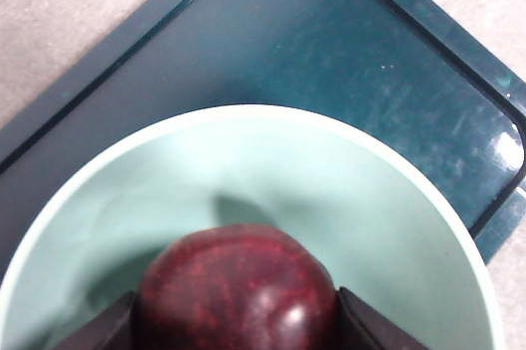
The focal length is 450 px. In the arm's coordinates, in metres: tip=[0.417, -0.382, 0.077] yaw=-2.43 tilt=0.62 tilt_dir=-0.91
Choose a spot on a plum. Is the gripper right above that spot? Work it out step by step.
Plum: at (238, 328)
Going straight down, the gripper lands at: (242, 302)
Error right in the image ~ -0.002 m
Error up in the image ~ -0.006 m
Image right, in the arm's axes = (cos(yaw), sin(yaw)) = (cos(-2.43), sin(-2.43)) = (-0.757, -0.653)
Image up, in the arm's axes = (-sin(yaw), cos(yaw)) = (0.653, -0.757)
Move = error right * image right + error up * image up = -0.002 * (-0.757, -0.653) + (-0.006) * (0.653, -0.757) = (-0.002, 0.006) m
Target = tip + move = (0.417, -0.382) + (-0.002, 0.006) = (0.415, -0.376) m
Length of the move = sqrt((-0.002)**2 + 0.006**2) = 0.006 m
Lined up (within 0.02 m)? 0.006 < 0.02, so yes
